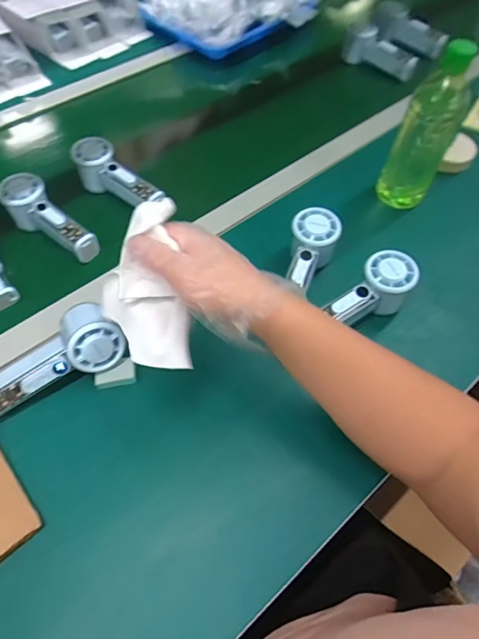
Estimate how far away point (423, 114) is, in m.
0.521
